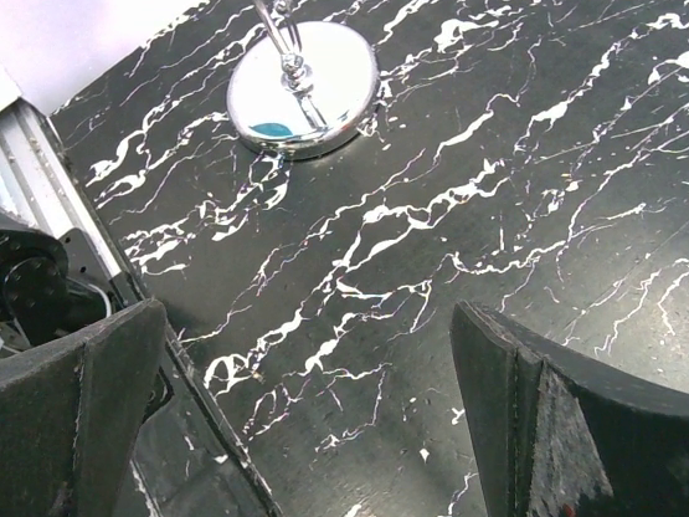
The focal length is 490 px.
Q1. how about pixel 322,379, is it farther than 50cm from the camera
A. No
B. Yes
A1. A

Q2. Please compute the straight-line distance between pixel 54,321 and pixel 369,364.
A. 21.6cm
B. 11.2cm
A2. A

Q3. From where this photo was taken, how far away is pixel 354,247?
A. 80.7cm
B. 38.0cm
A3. B

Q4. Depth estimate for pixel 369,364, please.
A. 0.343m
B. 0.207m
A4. A

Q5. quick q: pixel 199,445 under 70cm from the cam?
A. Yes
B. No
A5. A

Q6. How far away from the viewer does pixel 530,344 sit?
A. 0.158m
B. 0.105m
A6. B

